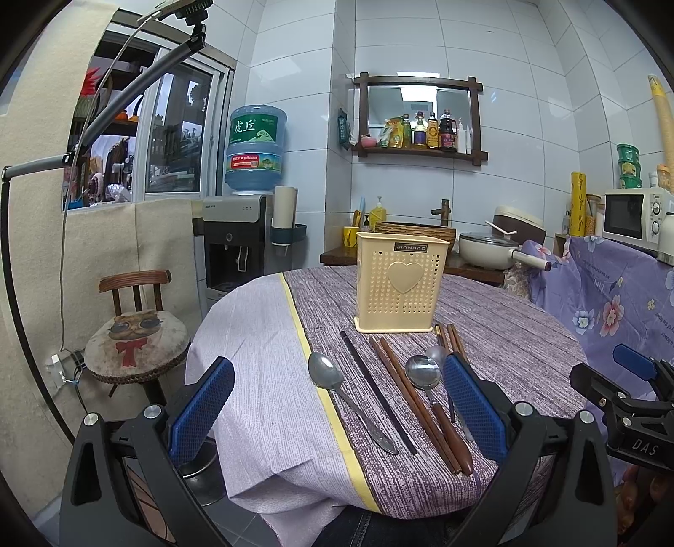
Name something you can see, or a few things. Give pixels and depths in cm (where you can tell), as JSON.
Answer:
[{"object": "black chopstick", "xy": [380, 396], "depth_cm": 25.8}, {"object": "yellow band", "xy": [328, 407]}, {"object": "cat cushion", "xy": [135, 337], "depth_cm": 49.6}, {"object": "cream perforated utensil holder", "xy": [400, 286], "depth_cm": 38.7}, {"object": "wooden-handled spoon", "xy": [436, 406], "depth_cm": 23.3}, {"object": "steel spoon", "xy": [335, 386], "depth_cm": 27.0}]

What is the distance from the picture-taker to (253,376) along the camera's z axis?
280mm

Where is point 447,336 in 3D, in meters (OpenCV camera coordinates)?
(0.181, 0.090, 0.396)

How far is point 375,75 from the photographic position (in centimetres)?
120.2

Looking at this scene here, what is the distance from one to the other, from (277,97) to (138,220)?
886 mm

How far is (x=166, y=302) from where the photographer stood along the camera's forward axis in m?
0.88

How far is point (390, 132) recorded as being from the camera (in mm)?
1215

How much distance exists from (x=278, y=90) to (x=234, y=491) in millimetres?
1460

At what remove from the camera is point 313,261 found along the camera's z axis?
3.935 ft

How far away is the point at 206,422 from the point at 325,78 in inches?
52.67

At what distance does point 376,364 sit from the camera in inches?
12.69

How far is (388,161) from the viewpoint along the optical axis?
4.399 feet

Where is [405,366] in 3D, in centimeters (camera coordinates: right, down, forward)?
(8.1, 10.0, 28.9)

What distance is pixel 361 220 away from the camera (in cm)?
140.5

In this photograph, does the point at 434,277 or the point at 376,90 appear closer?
the point at 434,277

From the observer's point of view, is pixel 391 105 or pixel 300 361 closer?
pixel 300 361

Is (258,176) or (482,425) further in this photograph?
(258,176)

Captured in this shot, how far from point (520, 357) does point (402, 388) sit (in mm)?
219
